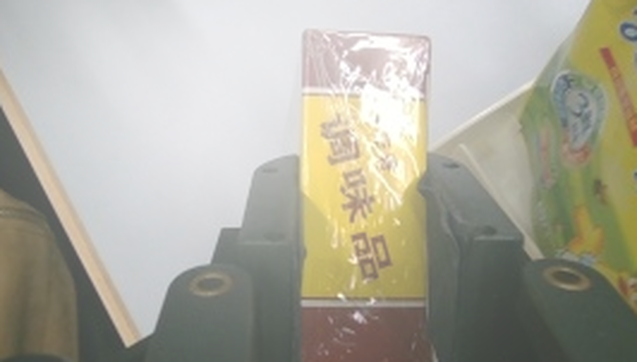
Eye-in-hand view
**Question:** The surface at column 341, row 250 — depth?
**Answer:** 0.101 m

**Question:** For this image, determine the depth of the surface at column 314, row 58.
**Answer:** 0.104 m

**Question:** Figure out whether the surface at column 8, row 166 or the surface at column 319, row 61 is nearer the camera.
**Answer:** The surface at column 319, row 61

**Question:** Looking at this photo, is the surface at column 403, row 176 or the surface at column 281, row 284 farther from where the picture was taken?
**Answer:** The surface at column 403, row 176

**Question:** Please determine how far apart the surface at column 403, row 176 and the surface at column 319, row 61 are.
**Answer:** 0.029 m

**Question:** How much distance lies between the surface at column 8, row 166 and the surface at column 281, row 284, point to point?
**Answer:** 0.408 m

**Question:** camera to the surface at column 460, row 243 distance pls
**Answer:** 0.077 m

